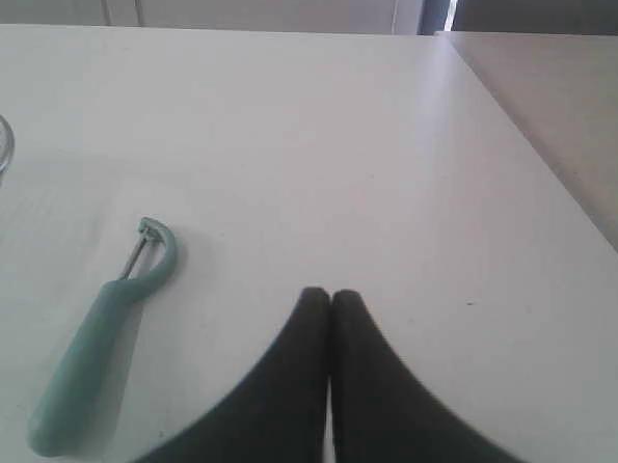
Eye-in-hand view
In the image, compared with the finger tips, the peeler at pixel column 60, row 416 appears lower.
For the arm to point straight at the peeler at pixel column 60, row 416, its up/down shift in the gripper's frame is 11 cm down.
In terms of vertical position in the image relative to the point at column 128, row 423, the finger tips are further up.
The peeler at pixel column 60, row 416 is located 18 cm from the end effector's fingertips.
